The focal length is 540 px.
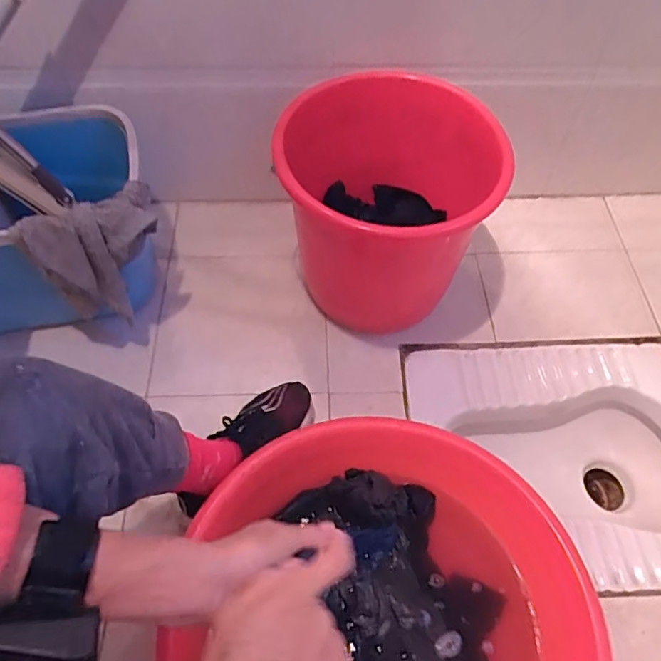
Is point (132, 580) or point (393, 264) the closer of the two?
point (132, 580)

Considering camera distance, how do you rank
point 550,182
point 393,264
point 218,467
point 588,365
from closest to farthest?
1. point 218,467
2. point 393,264
3. point 588,365
4. point 550,182

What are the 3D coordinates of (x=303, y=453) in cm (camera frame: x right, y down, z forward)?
(-3.5, 16.2, 71.9)

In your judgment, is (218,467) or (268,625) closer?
(268,625)

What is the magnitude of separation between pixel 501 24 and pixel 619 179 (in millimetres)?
455

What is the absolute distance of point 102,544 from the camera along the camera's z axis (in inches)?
13.75

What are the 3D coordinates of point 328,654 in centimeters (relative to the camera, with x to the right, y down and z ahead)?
(-0.1, 19.6, 33.0)

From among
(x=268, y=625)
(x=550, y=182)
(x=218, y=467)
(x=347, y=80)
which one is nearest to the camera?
(x=268, y=625)

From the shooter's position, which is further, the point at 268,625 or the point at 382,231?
the point at 382,231

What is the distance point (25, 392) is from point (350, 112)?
2.329 feet

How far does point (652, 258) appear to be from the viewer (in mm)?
1137

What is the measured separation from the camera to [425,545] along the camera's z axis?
0.737 metres

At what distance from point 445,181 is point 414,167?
0.224ft

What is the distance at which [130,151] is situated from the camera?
925mm

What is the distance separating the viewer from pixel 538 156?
1.128m

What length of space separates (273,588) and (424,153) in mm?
851

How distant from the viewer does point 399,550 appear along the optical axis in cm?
72.4

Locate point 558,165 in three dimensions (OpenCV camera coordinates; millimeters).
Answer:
(485, -351, 1156)

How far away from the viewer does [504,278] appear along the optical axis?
3.611 ft

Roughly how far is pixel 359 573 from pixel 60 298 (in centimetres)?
61.9

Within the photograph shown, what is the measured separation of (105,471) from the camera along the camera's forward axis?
1.363 ft

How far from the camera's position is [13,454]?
357mm

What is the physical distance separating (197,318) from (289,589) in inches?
29.22
